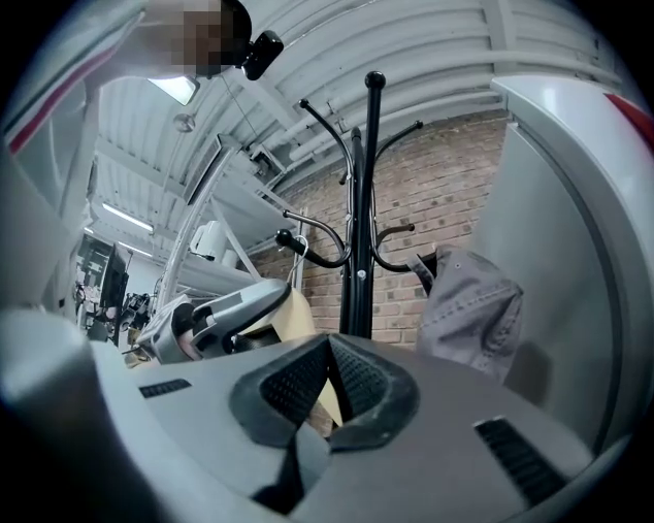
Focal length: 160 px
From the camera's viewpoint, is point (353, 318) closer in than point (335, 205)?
yes
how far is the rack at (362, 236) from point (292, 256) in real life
91.5 cm
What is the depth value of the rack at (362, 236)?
23.8 cm
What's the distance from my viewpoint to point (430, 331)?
12.0 cm
